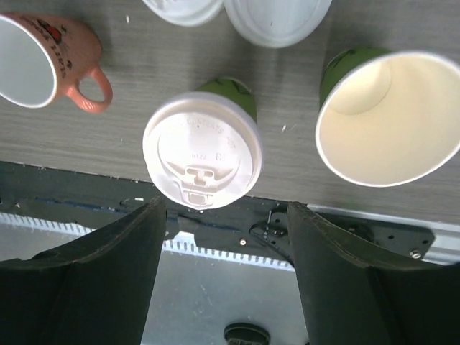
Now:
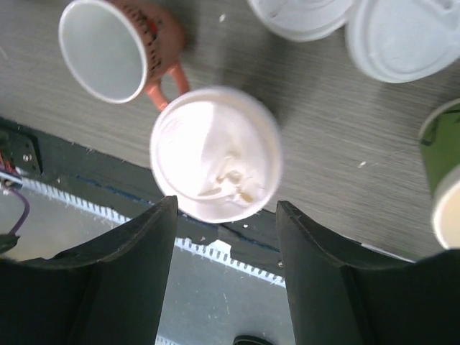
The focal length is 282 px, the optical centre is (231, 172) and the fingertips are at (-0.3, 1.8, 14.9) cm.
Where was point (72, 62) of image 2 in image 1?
out of view
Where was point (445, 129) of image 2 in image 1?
[326, 77]
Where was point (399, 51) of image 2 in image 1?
[272, 17]
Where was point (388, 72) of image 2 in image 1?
[269, 38]
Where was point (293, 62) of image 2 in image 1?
[198, 48]
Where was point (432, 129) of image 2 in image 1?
[321, 81]
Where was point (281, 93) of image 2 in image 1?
[195, 77]
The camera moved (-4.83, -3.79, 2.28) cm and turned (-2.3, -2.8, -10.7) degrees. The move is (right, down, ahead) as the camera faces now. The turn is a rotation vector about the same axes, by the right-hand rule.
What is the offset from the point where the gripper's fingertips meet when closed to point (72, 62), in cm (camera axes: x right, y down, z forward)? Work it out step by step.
Same point in image 1: out of view, so can't triangulate
Depth ≈ 20.6 cm
Right of the camera = (x - centre x) × depth / focal length = (72 - 231) × 20.6 / 282 = -11.6 cm
Down from the camera = (y - centre y) × depth / focal length = (62 - 172) × 20.6 / 282 = -8.0 cm
Offset = (right, down, depth) - fingertips = (-11.6, -8.0, 20.6) - (-0.3, 1.8, 14.9) = (-11.3, -9.8, 5.7) cm
Between the fingers? no
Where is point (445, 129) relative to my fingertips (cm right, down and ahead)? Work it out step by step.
Same point in image 1: (326, 77)
Lens distortion: small
With the camera's turn undone = (326, 77) rotated by (2.3, 2.8, 10.7) degrees = (361, 84)
Disparity in x = 361 - 445 = -84 px
Pixels from centre = 361 - 231 = 130 px
Depth = (focal length × move right - pixels from centre × move ahead) / disparity = (282 × (-4.83) - 130 × 2.28) / (-84) = (-1362.06 - 296.4) / (-84) = -1658.46 / (-84) = 19.7 cm
Right of the camera ≈ 15.2 cm
Down from the camera ≈ -3.1 cm
Offset = (right, down, depth) - fingertips = (15.2, -3.1, 19.7) - (-0.3, 1.8, 14.9) = (15.5, -4.9, 4.8) cm
Between the fingers? no
